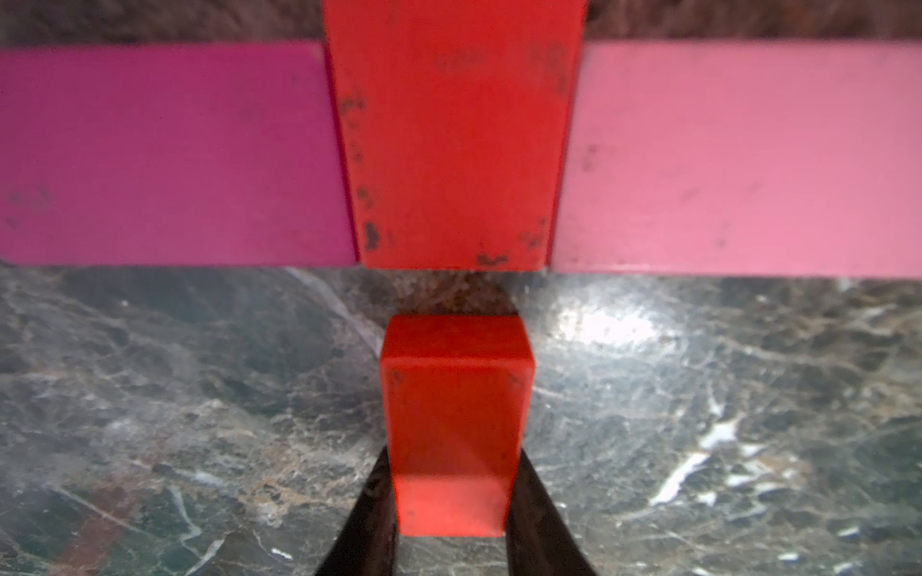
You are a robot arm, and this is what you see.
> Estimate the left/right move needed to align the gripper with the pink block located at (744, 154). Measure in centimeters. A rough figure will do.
4 cm to the right, more or less.
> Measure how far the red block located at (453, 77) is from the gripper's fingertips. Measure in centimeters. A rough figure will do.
It's 9 cm.
